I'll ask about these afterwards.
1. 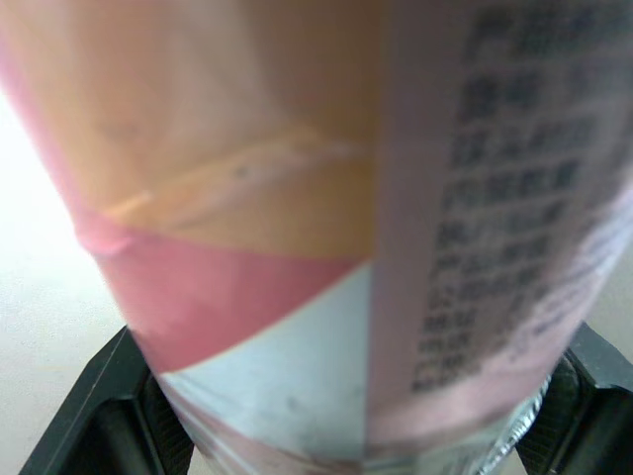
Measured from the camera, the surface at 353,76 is 0.038 m away.
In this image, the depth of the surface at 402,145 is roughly 0.042 m.
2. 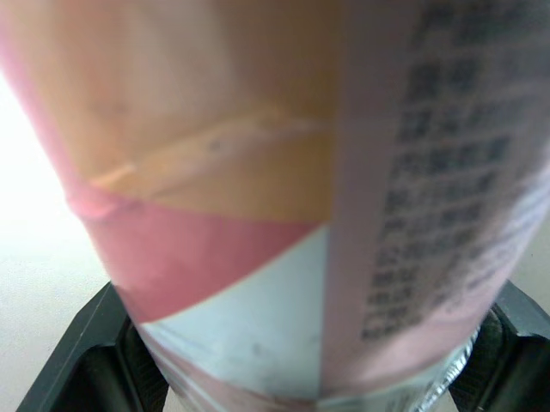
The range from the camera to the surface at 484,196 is 0.052 m.
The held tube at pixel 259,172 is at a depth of 0.045 m.
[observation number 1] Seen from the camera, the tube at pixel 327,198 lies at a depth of 0.044 m.
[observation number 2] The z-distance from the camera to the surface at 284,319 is 0.060 m.
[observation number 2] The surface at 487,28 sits 0.041 m from the camera.
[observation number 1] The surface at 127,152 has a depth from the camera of 0.049 m.
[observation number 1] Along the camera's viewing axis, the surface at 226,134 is 0.043 m out.
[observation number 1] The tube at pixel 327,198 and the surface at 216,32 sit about 0.021 m from each other.
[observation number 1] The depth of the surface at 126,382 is 0.059 m.
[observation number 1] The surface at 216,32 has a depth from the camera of 0.039 m.
